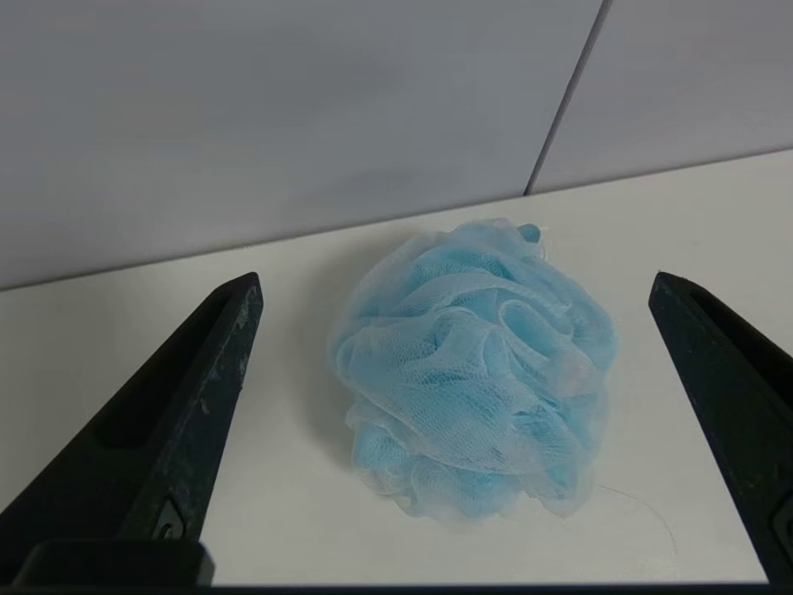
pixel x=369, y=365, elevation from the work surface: 8.4 centimeters
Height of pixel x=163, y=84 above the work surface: 15.0 centimeters
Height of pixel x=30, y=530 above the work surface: 25.2 centimeters
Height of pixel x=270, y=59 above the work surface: 15.4 centimeters
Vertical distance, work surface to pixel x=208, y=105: 13.4 centimeters
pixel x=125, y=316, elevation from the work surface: 0.0 centimeters
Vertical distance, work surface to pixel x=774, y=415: 23.7 centimeters
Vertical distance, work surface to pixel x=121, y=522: 25.2 centimeters
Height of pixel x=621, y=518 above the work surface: 0.0 centimeters
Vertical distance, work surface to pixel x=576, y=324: 8.8 centimeters
